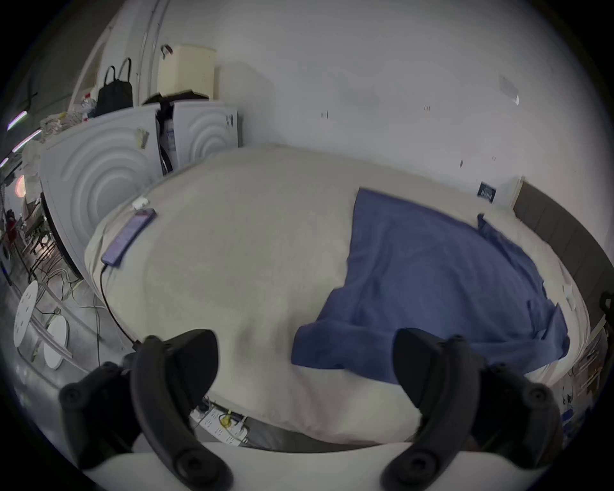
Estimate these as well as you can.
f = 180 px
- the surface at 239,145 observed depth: 49.5 in.
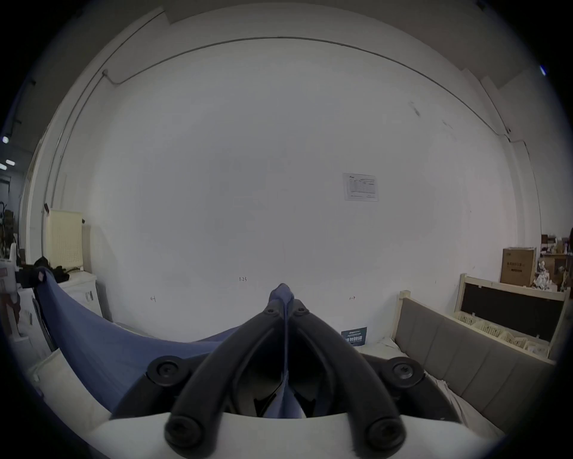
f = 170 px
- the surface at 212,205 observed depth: 34.3 in.
